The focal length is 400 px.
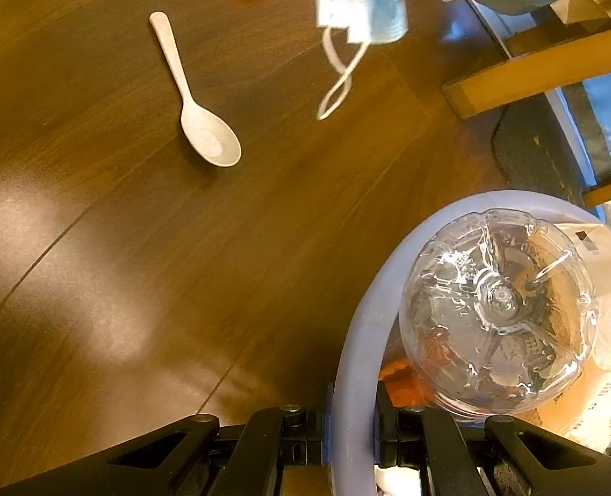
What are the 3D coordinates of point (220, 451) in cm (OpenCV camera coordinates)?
(-1.9, 4.2, 7.6)

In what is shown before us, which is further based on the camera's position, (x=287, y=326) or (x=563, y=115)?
(x=563, y=115)

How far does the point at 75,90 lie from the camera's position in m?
0.24

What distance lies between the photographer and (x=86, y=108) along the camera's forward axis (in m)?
0.24

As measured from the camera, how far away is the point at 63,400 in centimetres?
19.9

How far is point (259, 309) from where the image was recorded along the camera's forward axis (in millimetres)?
289

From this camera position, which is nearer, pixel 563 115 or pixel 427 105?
pixel 427 105

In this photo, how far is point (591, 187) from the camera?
78.4cm

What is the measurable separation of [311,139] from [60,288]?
234mm

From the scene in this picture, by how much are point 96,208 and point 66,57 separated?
12.3 cm

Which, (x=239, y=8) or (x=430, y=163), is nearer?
(x=239, y=8)

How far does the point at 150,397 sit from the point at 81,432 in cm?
5.1

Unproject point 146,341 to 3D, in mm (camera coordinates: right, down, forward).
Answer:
(-102, 56, 238)

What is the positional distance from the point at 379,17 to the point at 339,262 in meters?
0.20

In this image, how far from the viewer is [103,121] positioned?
0.25m

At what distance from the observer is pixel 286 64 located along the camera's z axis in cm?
35.0

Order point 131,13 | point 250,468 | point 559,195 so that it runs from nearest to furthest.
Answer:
point 250,468
point 131,13
point 559,195

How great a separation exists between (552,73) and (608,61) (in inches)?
2.95

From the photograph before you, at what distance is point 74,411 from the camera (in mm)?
201

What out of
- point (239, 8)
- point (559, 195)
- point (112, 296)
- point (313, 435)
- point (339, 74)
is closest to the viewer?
point (313, 435)

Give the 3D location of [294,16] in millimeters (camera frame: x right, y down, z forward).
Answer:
(-16, -239, 369)

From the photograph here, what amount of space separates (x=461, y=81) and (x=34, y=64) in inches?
18.63

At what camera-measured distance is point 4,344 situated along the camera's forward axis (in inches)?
7.32
